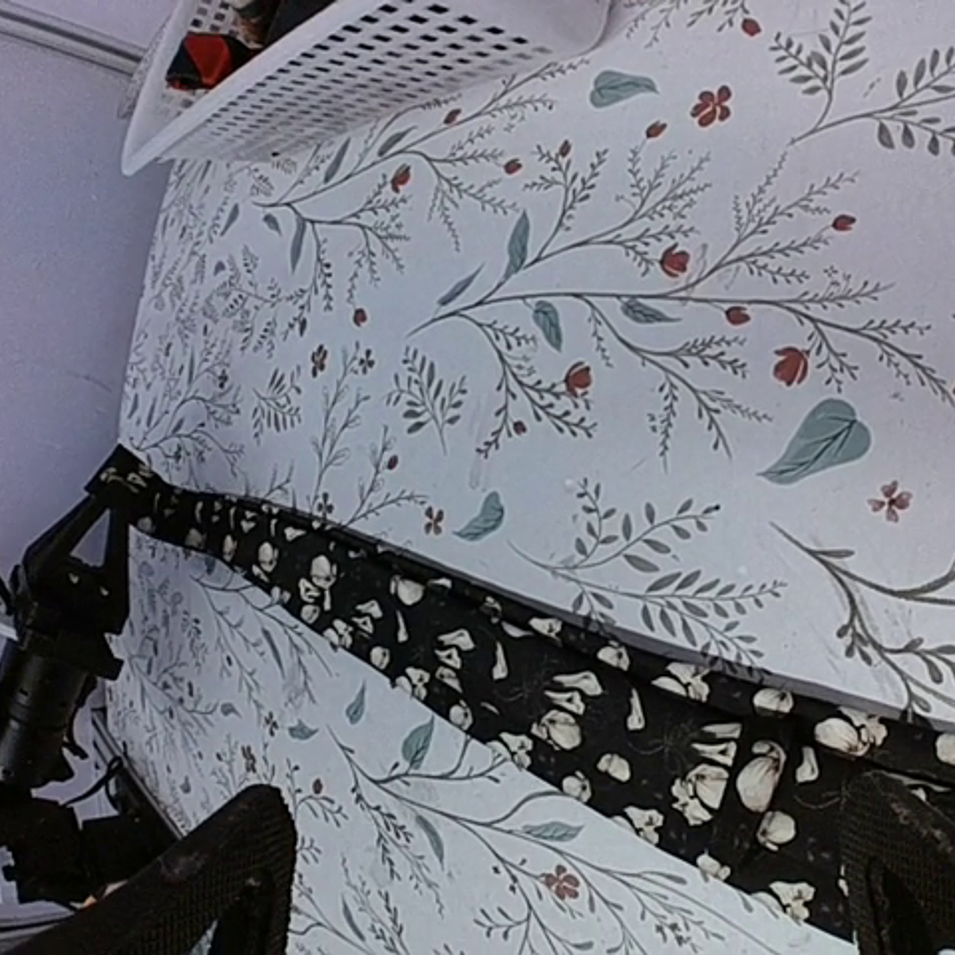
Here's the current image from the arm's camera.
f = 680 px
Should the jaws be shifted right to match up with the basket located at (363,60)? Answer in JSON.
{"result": false}
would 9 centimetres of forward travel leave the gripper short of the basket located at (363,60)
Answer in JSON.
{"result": true}
